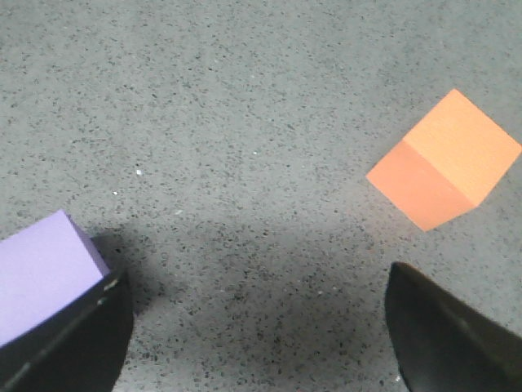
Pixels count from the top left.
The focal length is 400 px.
**Is the orange cube seen at (444,159) right of the gripper or left of it?**
right

**Hey, is the lilac cube seen at (45,270) within 6 centimetres of your fingertips right now?**
no

**Depth estimate for the orange cube seen at (444,159), please. Measure in cm.**
24.9 centimetres

